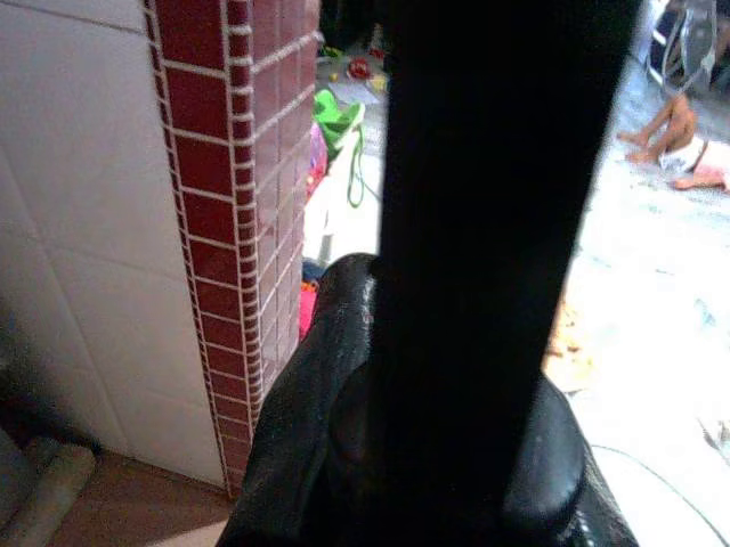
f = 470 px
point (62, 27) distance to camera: 33.3 cm
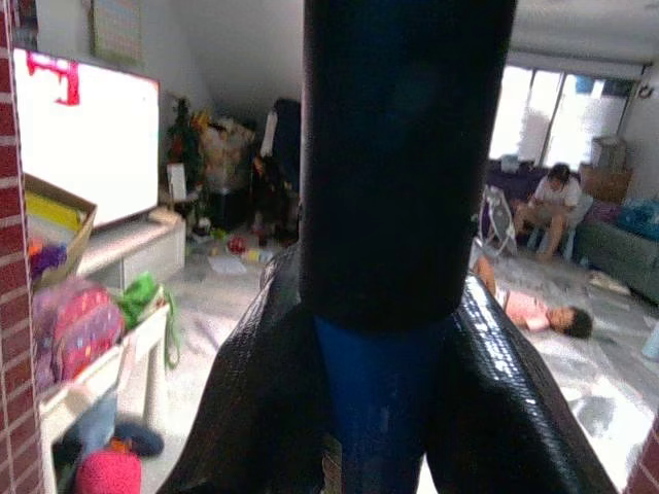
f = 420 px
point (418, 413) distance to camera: 6.5 cm
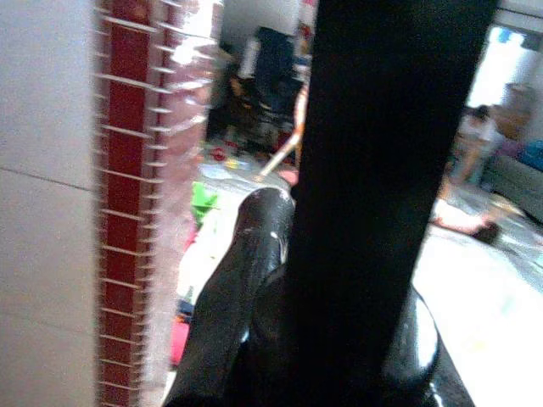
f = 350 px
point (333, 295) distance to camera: 5.2 cm
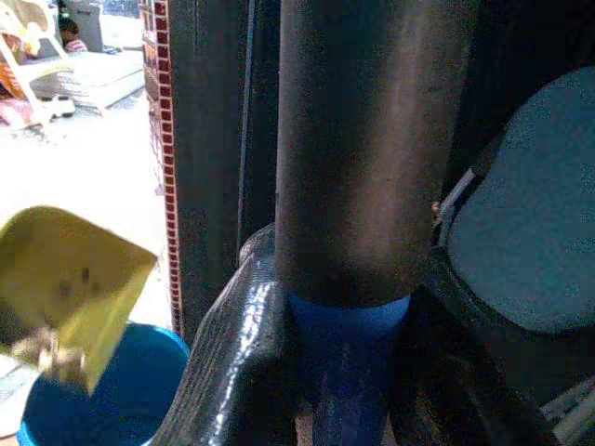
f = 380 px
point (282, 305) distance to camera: 6.2 cm
